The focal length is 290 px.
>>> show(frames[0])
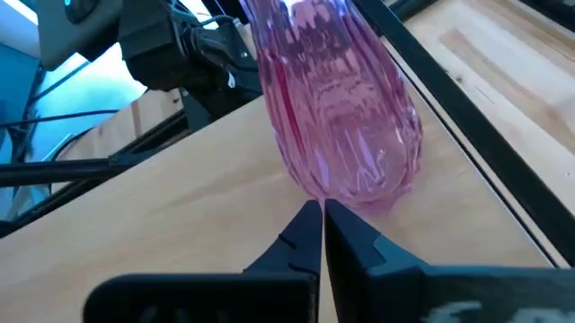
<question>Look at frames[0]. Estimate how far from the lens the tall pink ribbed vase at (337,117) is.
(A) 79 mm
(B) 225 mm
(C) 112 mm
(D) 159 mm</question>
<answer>(D)</answer>
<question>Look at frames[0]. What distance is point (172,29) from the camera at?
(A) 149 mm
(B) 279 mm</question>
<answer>(B)</answer>
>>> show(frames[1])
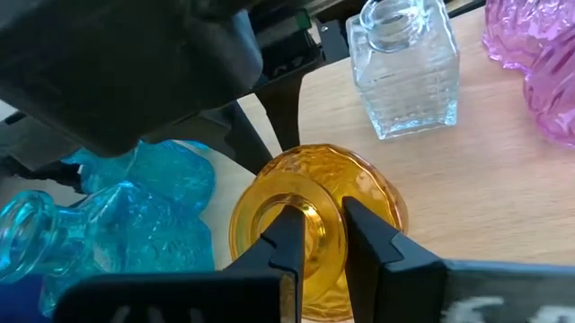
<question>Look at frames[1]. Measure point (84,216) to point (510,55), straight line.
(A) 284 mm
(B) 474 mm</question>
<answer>(A)</answer>
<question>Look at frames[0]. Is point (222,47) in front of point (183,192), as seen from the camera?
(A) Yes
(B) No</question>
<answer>(B)</answer>
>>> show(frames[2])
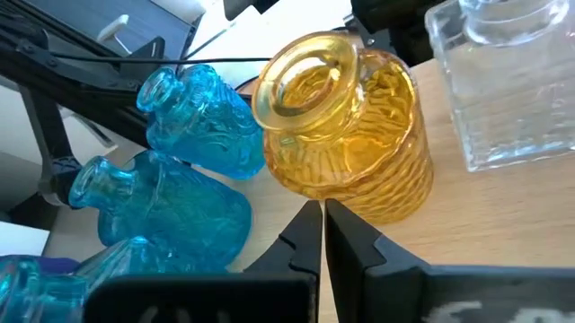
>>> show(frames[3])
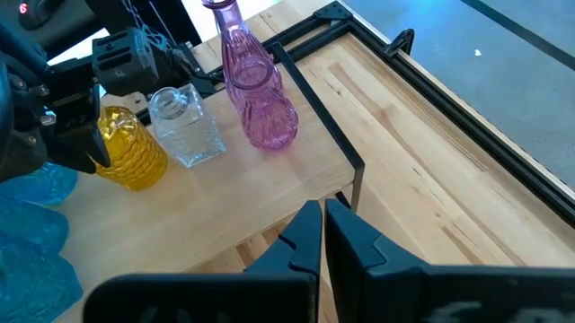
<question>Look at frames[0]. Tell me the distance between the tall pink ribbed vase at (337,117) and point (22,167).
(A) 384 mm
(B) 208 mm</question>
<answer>(A)</answer>
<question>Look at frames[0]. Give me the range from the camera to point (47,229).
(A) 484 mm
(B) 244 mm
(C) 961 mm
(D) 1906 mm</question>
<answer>(B)</answer>
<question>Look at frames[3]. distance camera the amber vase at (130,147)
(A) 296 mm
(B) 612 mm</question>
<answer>(A)</answer>
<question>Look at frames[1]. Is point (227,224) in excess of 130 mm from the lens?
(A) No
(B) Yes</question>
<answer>(B)</answer>
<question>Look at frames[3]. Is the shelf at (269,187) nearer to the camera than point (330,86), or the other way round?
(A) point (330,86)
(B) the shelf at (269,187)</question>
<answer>(B)</answer>
